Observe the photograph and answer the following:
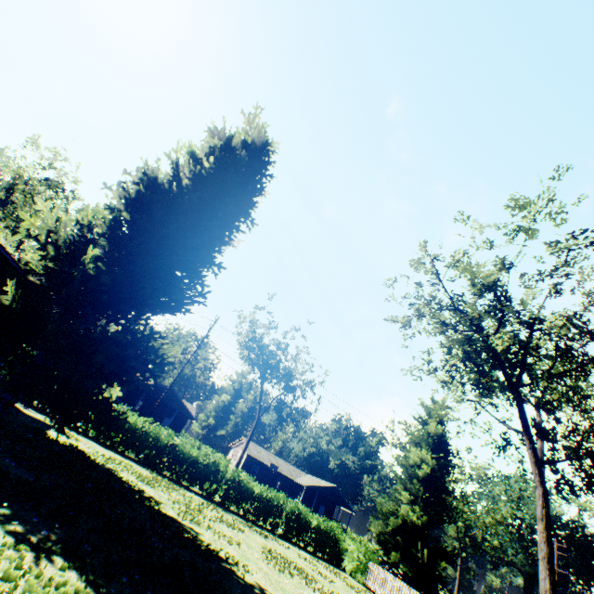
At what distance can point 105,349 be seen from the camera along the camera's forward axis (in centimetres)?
1158

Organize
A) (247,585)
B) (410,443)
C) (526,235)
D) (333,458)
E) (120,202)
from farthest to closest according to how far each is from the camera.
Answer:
(333,458) > (410,443) > (526,235) > (120,202) > (247,585)

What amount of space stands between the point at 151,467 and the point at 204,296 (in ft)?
38.6

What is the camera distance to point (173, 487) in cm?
1594

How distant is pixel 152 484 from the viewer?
46.8 ft

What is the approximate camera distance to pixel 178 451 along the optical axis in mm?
19047

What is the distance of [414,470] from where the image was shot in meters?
26.4

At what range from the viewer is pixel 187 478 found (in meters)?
19.1

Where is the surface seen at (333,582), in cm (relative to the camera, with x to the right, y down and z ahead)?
(186, 1449, 1508)

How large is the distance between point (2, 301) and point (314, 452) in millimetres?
72473

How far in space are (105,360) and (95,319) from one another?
2.08m

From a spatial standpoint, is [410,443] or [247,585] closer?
[247,585]

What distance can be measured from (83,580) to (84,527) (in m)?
2.11

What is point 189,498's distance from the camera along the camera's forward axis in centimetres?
1517

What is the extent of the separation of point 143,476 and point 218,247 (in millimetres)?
12309

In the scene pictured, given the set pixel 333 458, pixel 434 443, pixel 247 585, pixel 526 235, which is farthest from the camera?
pixel 333 458

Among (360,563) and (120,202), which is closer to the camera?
(120,202)

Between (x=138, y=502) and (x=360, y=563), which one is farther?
(x=360, y=563)

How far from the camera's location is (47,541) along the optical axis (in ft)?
17.2

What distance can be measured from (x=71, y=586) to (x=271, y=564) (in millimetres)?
10017

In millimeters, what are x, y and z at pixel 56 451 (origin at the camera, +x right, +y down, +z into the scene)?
(-8692, 5577, 10719)

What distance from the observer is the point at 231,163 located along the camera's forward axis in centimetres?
1688

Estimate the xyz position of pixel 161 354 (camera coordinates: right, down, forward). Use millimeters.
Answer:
(-7089, 2976, 15484)
